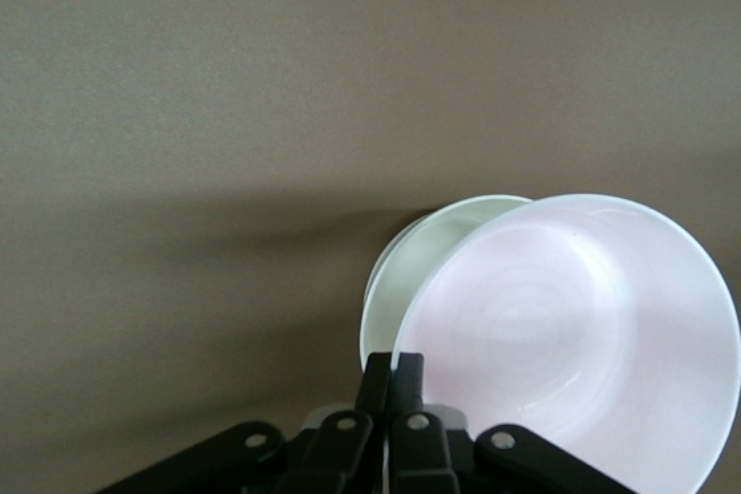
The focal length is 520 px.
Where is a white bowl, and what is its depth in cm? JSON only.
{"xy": [576, 322], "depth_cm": 19.8}
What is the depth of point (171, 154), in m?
0.214
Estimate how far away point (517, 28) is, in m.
0.260
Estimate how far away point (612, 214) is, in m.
0.166
